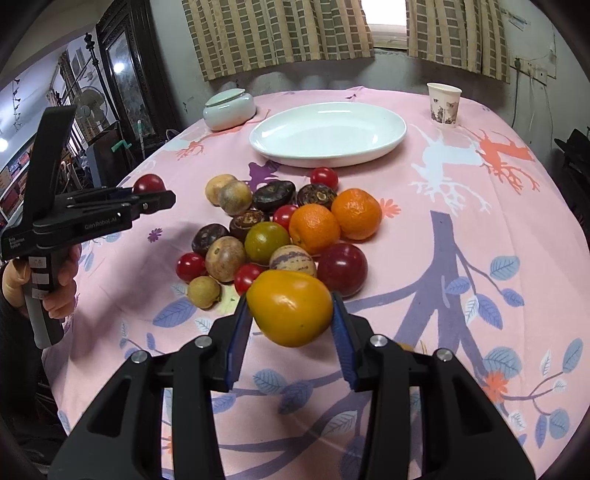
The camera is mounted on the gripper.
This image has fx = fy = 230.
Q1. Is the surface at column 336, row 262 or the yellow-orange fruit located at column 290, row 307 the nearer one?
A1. the yellow-orange fruit located at column 290, row 307

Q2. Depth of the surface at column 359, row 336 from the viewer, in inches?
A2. about 3.1 in

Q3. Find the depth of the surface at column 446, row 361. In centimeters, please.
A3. about 5.7 cm

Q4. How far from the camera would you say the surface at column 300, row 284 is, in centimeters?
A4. about 10.4 cm

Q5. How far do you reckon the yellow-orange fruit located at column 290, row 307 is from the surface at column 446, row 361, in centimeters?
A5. about 6.9 cm

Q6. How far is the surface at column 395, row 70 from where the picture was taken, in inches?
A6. about 28.7 in

